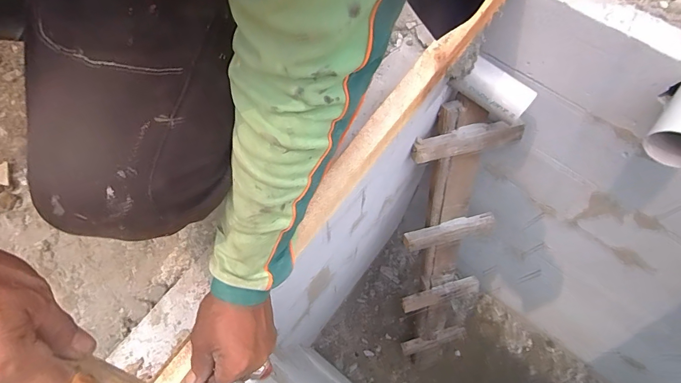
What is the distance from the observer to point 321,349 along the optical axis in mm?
1854

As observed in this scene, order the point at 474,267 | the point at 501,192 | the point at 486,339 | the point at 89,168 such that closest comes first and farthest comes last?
the point at 89,168, the point at 501,192, the point at 474,267, the point at 486,339

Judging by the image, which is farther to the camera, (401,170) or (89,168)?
(401,170)

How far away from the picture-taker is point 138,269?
51.9cm

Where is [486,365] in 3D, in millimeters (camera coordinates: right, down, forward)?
(726, 866, 1870)

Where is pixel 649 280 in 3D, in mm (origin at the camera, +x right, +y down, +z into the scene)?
(928, 269, 1129)

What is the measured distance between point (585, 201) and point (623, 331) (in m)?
0.689

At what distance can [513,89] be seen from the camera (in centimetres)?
81.9

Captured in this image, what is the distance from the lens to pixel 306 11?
0.713 ft

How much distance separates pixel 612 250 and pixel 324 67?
1.235 meters

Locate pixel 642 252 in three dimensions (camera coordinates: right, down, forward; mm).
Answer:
(859, 174, 1072)

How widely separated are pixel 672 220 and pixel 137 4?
1.180m

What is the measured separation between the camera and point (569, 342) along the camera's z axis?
1839mm

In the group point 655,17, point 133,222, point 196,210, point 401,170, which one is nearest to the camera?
point 133,222

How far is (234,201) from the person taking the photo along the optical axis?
1.120 ft

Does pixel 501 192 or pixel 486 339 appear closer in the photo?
pixel 501 192

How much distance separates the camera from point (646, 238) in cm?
101.2

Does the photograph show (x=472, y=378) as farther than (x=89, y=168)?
Yes

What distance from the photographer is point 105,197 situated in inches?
10.45

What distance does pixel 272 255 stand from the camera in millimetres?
382

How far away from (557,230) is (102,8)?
1346 millimetres

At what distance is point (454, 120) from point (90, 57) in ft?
2.728

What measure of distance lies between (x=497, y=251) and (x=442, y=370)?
2.323ft
